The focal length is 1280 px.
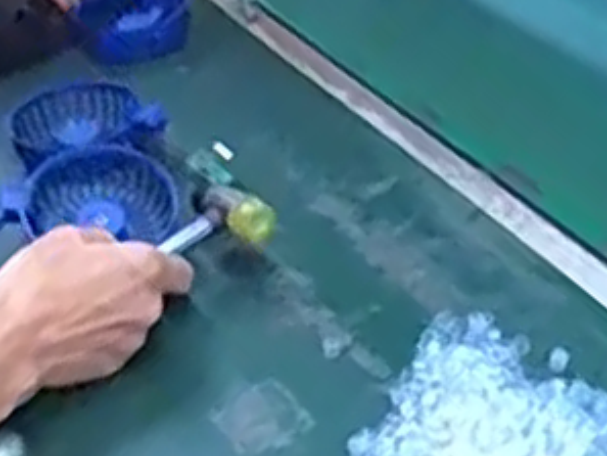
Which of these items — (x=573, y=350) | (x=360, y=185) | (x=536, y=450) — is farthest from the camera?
(x=360, y=185)

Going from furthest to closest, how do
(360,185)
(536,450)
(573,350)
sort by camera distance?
1. (360,185)
2. (573,350)
3. (536,450)

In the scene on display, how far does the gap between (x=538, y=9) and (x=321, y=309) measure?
18.69 inches

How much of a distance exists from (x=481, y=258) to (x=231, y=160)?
0.618ft

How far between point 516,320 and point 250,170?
0.227 metres

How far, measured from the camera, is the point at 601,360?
670 mm

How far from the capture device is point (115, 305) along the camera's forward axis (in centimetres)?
67.3

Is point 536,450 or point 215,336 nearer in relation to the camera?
point 536,450

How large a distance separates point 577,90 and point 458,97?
0.107 m

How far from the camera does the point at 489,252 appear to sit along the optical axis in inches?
29.81

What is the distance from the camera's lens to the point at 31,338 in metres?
0.647

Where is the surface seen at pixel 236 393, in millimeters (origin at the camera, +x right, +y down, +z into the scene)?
(-36, 88, 689)

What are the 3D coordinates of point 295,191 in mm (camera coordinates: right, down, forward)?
(-5, -24, 834)

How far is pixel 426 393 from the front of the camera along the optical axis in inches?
25.76

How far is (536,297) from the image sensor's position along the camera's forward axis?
0.718 m

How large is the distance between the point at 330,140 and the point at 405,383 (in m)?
0.255

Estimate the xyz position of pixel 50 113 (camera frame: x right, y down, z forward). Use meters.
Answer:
(-0.171, -0.078, 0.880)

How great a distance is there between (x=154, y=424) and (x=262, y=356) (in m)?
0.070

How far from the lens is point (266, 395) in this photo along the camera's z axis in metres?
0.683

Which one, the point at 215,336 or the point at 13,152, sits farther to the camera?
the point at 13,152

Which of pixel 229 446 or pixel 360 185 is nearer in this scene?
pixel 229 446

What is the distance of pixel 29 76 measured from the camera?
96.6 cm

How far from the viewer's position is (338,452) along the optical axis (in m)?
0.643
